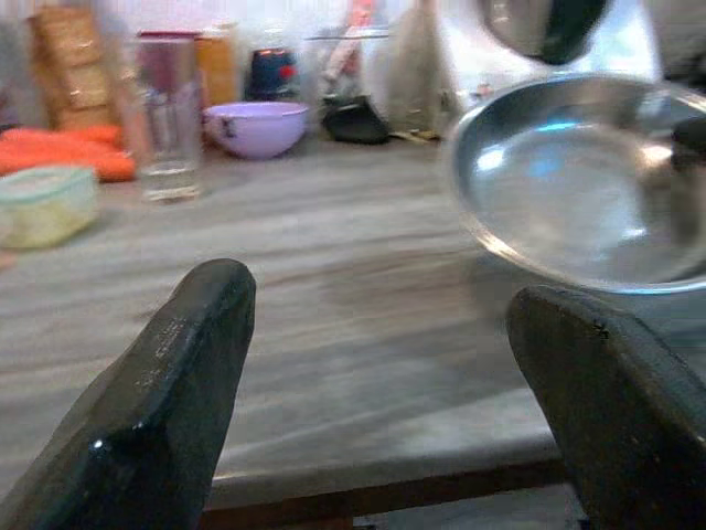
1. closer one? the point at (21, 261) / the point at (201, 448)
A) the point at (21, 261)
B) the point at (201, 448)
B
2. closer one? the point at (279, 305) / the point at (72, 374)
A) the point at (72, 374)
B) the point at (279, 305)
A
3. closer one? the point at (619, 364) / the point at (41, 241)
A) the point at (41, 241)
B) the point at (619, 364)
B
